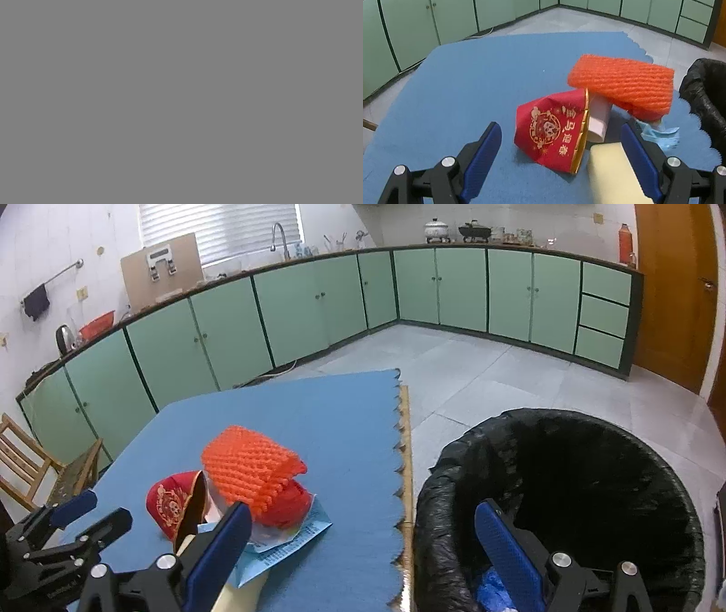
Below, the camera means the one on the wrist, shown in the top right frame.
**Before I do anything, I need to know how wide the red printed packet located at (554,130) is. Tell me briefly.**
The red printed packet located at (554,130) is roughly 7.7cm across.

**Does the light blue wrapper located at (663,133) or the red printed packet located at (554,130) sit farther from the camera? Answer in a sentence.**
From the camera's viewpoint, the farther of the light blue wrapper located at (663,133) and the red printed packet located at (554,130) is the red printed packet.

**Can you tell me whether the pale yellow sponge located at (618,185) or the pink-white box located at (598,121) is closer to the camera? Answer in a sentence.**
Measured from the camera, the closer of the pale yellow sponge located at (618,185) and the pink-white box located at (598,121) is the pale yellow sponge.

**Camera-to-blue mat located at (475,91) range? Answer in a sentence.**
The range from the camera to the blue mat located at (475,91) is 30.4cm.

